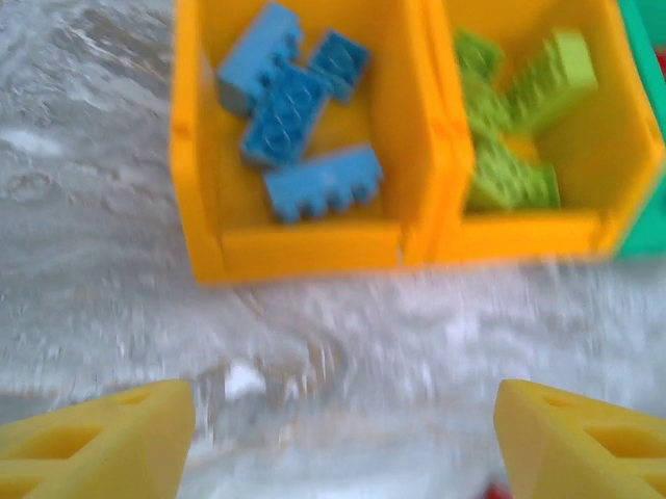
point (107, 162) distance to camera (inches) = 9
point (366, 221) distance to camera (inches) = 10
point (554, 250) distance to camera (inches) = 9
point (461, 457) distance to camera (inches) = 9
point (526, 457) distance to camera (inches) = 3
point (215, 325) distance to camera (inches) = 9
